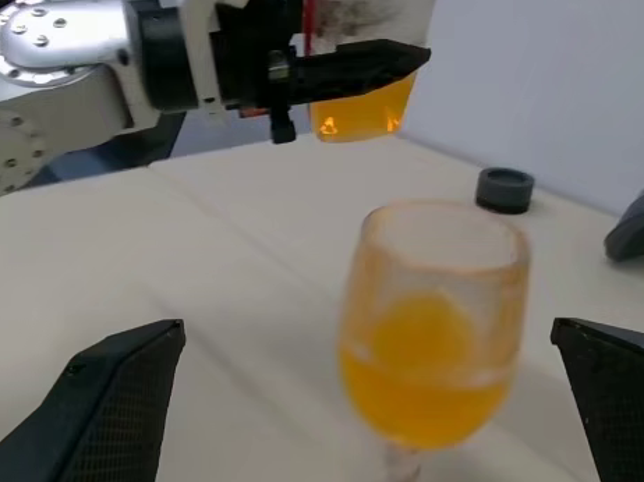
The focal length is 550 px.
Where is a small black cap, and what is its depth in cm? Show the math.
Pixel: (505, 190)
Opposite edges: (478, 186), (532, 195)
Span in pixels = sqrt((532 - 478)^2 + (195 - 186)^2) = 55 px
Actual span: about 6.1 cm
Depth = focal length * actual span / span in pixels = 550 * 6.1 / 55 = 61.0 cm
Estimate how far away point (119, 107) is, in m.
0.27
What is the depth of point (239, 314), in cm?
45.3
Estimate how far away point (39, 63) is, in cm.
24.3
